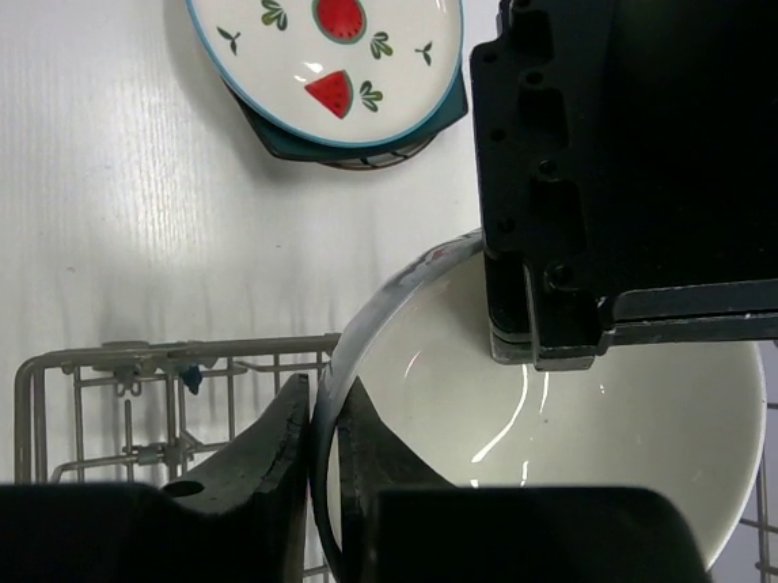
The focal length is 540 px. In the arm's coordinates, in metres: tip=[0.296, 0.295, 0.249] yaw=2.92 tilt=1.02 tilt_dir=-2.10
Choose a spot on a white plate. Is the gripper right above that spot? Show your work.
White plate: at (345, 67)
Where the gripper would land: (187, 371)
Gap right in the picture ≈ 0.096 m
Gap up in the picture ≈ 0.206 m
Picture right, in the arm's axes = (cos(yaw), sin(yaw)) = (cos(2.92), sin(2.92)) = (-0.976, 0.220)
Picture up, in the arm's axes = (-sin(yaw), cos(yaw)) = (-0.220, -0.976)
Move = gap right · picture right + gap up · picture up = 0.096 · (-0.976, 0.220) + 0.206 · (-0.220, -0.976) = (-0.139, -0.180) m
New position = tip + move = (0.296, 0.295) + (-0.139, -0.180) = (0.157, 0.115) m
Distance to move = √((-0.139)² + (-0.180)²) = 0.227 m
Lined up (within 0.02 m)? 0.227 ≥ 0.02, so no
